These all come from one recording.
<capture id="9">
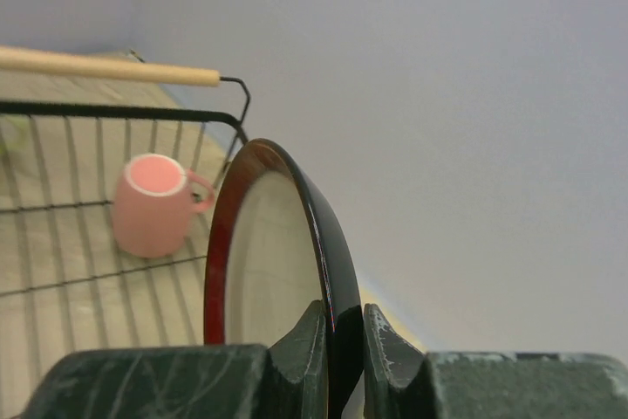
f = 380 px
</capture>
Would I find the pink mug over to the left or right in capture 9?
left
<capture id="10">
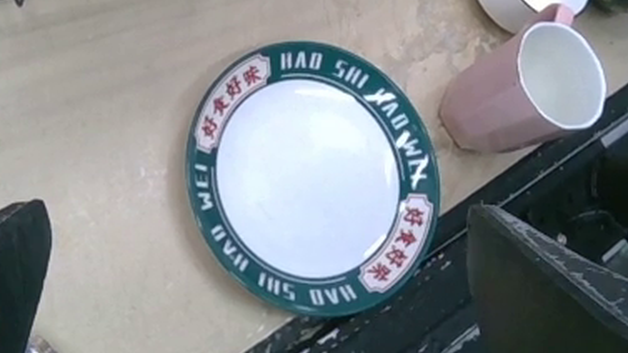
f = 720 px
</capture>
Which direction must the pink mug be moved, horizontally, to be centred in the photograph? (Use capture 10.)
left
